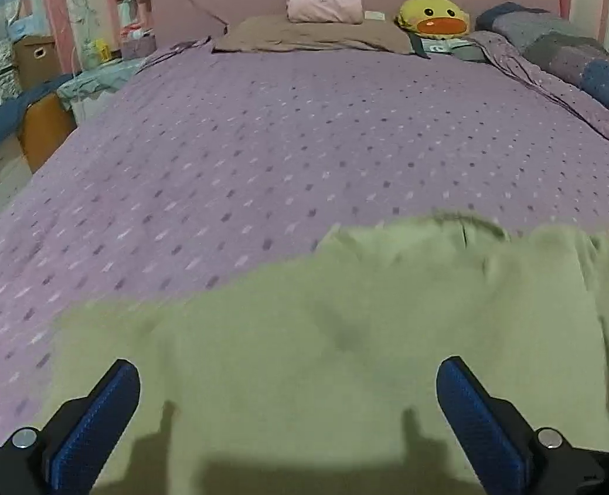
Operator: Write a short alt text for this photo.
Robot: A two-fingered gripper faces a light green cloth spread on a bed with a purple patterned sheet.
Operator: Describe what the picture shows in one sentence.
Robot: A gripper's two dark fingers with blue pads reach over a pale green cloth on a purple bedsheet, with a brown pillow and a yellow duck plush at the far end of the bed.
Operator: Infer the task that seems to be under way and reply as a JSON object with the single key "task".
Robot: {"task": "handling or folding a light green piece of fabric laid on a bed"}
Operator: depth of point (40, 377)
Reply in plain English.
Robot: The depth is 9.0 inches.
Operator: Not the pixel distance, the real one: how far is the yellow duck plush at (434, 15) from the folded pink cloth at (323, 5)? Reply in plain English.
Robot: Straight line: 16.8 inches.
